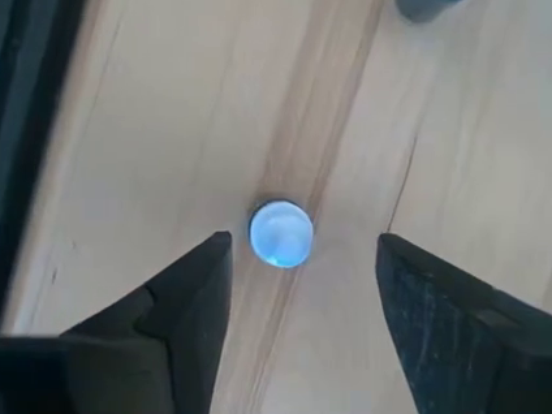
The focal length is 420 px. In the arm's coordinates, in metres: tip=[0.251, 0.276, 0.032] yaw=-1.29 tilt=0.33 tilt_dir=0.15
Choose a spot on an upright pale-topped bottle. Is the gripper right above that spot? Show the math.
Upright pale-topped bottle: pixel (280, 232)
Spot straight below the gripper: (305, 258)
Gap right in the image ≈ -0.007 m
Gap up in the image ≈ 0.007 m
Image right, in the arm's axes = (cos(yaw), sin(yaw)) = (cos(-1.29), sin(-1.29)) = (0.277, -0.961)
Image up, in the arm's axes = (-sin(yaw), cos(yaw)) = (0.961, 0.277)
Move = gap right × image right + gap up × image up = -0.007 × (0.277, -0.961) + 0.007 × (0.961, 0.277) = (0.005, 0.009) m
Target = tip + move = (0.251, 0.276) + (0.005, 0.009) = (0.256, 0.285) m
Length of the move = √(0.005² + 0.009²) = 0.010 m
Lined up (within 0.02 m)? 0.010 < 0.02, so yes
